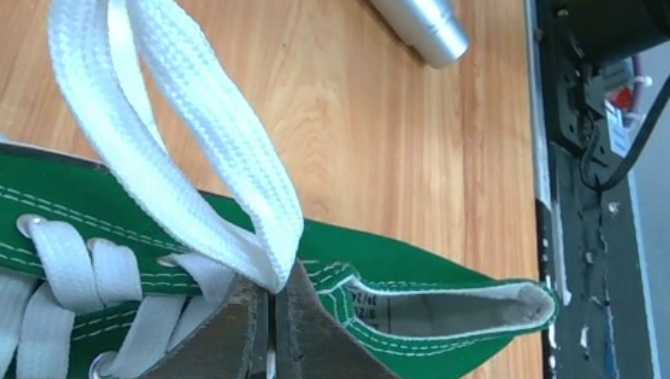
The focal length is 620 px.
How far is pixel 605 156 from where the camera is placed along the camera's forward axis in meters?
0.457

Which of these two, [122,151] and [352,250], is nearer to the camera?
[122,151]

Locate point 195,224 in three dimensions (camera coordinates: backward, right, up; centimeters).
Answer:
(-11.5, -2.7, -0.7)

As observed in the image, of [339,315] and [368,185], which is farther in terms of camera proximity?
[368,185]

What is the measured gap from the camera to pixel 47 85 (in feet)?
0.640

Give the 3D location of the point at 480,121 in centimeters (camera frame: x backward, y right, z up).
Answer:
(-37.0, 8.5, 4.0)

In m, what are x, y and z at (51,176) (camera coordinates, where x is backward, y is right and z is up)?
(-0.153, -0.073, 0.003)

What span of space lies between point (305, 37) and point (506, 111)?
0.534 feet

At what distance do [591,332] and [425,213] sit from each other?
156 millimetres

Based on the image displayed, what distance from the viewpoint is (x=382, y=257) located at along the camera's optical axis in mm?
206

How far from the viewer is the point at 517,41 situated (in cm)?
43.1

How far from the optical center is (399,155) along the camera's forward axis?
0.312m

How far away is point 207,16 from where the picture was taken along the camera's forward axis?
0.250 metres

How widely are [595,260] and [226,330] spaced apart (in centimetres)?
37.0

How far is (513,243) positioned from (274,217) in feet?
0.874

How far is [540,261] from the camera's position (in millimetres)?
377

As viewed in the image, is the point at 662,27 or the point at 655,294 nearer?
the point at 662,27

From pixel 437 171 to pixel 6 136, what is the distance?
0.215m

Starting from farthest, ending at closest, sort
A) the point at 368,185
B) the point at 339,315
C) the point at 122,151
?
the point at 368,185, the point at 339,315, the point at 122,151

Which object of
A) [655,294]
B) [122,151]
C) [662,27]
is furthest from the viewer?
[655,294]

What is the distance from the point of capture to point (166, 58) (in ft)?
0.349

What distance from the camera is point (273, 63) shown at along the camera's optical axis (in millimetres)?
269

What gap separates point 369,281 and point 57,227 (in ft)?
0.323
